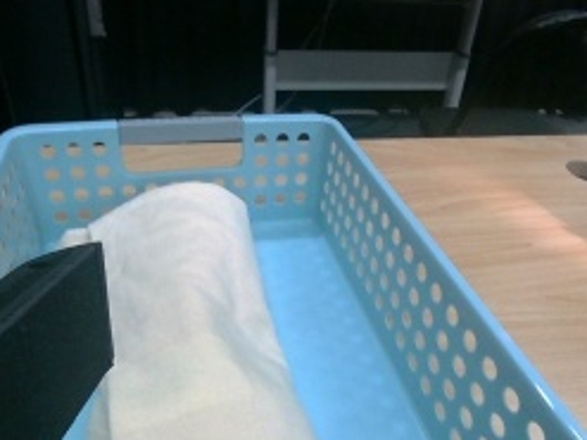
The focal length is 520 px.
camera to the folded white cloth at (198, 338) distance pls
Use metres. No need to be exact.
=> 0.23
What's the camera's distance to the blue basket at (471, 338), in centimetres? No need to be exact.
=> 21
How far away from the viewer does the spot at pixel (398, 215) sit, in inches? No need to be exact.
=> 11
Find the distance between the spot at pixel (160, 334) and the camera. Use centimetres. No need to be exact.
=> 24
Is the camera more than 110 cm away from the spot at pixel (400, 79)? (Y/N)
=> Y
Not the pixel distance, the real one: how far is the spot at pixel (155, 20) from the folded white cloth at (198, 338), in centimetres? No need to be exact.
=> 200
